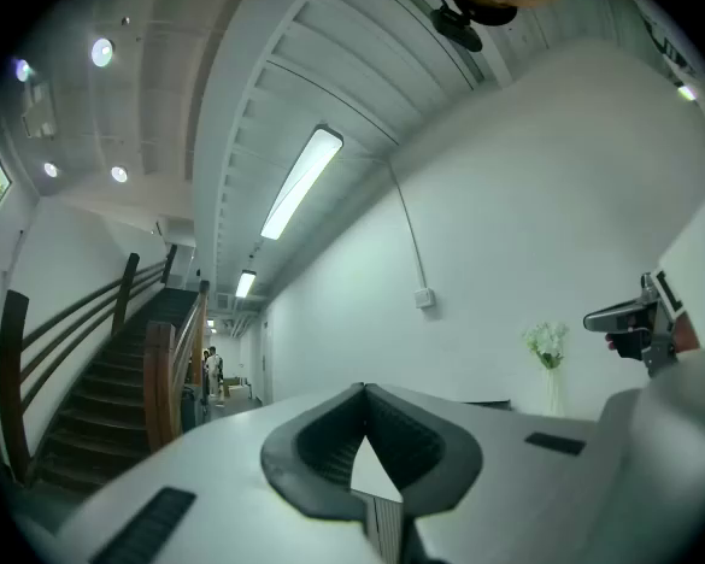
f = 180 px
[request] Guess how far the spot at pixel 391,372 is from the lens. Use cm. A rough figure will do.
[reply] 99 cm
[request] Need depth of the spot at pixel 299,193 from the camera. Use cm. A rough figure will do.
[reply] 130 cm
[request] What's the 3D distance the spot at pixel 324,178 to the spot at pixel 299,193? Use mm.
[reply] 450 mm
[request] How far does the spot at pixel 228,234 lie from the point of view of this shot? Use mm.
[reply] 2234 mm
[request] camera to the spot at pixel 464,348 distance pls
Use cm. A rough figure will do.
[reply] 69 cm
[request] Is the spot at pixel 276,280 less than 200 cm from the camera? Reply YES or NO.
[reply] NO
